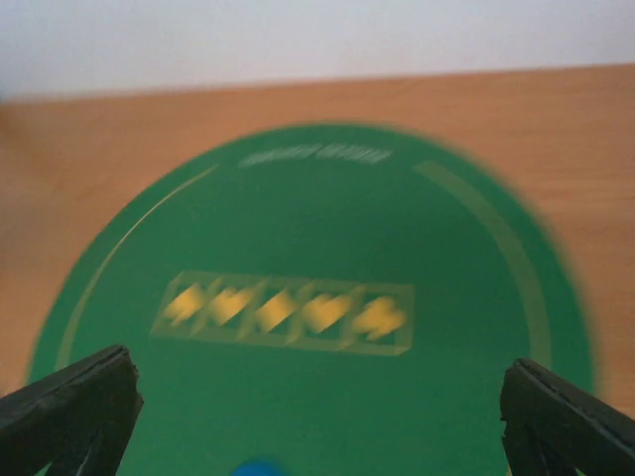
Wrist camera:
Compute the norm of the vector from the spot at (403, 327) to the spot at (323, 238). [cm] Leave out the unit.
11.5
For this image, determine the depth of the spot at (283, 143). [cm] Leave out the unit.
46.3
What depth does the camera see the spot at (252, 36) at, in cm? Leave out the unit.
48.5
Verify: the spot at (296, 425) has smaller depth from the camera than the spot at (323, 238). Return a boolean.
True
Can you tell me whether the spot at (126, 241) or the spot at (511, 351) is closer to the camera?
spot at (511, 351)
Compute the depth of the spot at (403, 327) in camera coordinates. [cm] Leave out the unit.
31.3
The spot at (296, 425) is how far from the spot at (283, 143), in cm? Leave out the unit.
30.8
